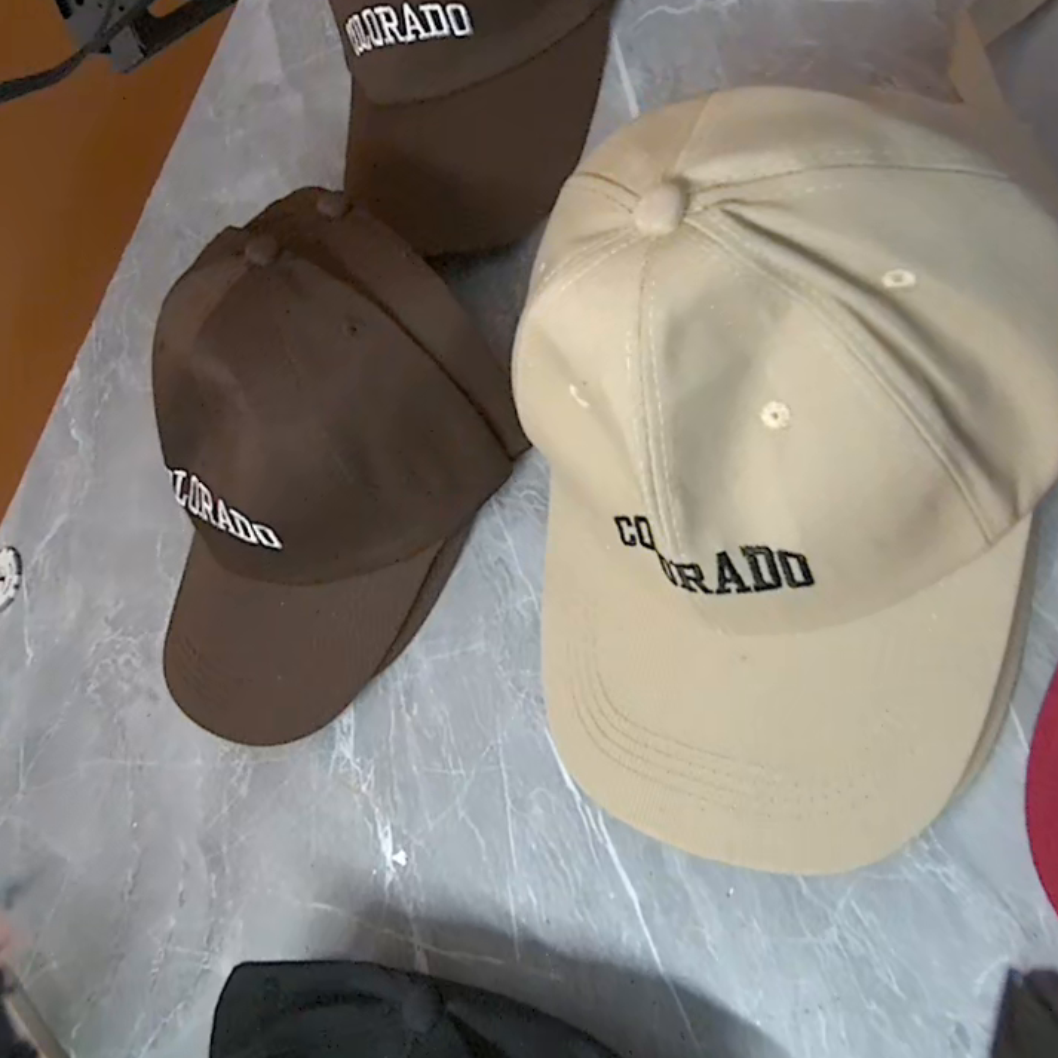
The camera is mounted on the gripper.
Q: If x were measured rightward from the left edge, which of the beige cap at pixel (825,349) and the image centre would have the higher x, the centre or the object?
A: the object
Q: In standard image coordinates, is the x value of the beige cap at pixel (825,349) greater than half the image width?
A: yes
